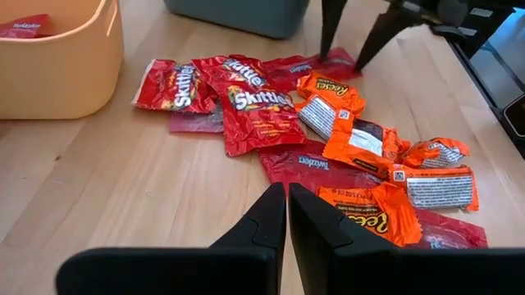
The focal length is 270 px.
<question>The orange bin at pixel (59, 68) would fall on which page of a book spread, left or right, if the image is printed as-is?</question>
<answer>left</answer>
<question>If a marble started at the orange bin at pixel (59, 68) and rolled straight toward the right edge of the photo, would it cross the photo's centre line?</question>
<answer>yes</answer>
